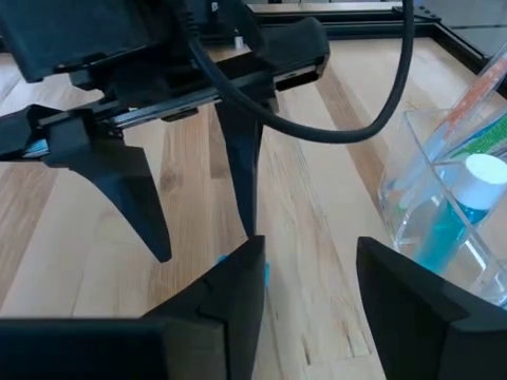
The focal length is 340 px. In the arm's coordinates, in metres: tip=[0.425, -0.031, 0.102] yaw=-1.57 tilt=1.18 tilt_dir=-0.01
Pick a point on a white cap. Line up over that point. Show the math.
White cap: pixel (486, 174)
Going straight down, the gripper lands at: (293, 379)
Offset right in the image: about 0.092 m
Offset up in the image: about 0.063 m
Image right, in the arm's axes = (cos(yaw), sin(yaw)) = (cos(-1.57), sin(-1.57)) = (0.001, -1.000)
Image up, in the arm's axes = (-sin(yaw), cos(yaw)) = (1.000, 0.001)
Move = offset right * image right + offset up * image up = 0.092 * (0.001, -1.000) + 0.063 * (1.000, 0.001) = (0.063, -0.092) m
Target = tip + move = (0.425, -0.031) + (0.063, -0.092) = (0.488, -0.123) m
Length of the move = sqrt(0.063^2 + (-0.092)^2) = 0.112 m
Lined up to begin with (within 0.02 m)? 0.112 >= 0.02, so no
